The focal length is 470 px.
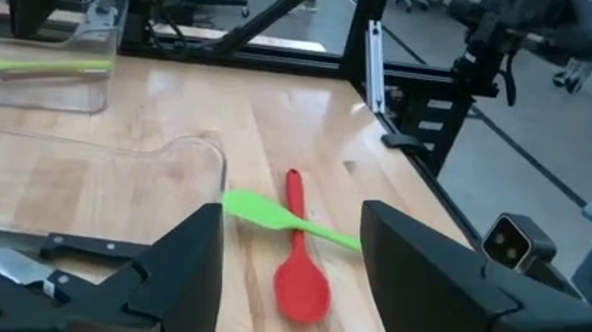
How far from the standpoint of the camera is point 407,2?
4970 millimetres

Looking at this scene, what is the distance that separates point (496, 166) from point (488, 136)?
0.333m

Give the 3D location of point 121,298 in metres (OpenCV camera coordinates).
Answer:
(-0.024, 0.018, 0.062)

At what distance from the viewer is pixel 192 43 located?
2.256ft

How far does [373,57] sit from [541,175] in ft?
6.691

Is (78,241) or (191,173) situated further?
(191,173)

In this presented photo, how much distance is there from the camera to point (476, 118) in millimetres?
2875

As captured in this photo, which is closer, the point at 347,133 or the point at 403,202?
the point at 403,202

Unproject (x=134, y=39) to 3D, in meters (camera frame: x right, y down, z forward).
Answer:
(-0.240, -0.188, 0.656)

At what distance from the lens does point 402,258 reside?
87mm

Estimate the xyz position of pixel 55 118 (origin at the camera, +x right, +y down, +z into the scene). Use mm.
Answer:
(-263, -52, 479)

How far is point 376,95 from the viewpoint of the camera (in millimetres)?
686

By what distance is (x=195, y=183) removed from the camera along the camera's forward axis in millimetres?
439

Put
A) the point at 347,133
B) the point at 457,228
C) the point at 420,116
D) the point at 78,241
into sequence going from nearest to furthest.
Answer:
the point at 78,241, the point at 457,228, the point at 347,133, the point at 420,116

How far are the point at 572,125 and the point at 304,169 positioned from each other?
3116mm

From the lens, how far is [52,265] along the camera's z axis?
12.42 inches

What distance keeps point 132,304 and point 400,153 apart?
0.544m

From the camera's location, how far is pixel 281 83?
2.255ft

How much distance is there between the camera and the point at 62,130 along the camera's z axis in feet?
1.514

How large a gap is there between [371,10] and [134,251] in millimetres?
527

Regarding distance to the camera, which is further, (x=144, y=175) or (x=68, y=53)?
(x=68, y=53)

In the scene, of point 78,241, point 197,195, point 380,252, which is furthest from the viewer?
point 197,195

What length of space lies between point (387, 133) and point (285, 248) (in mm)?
275
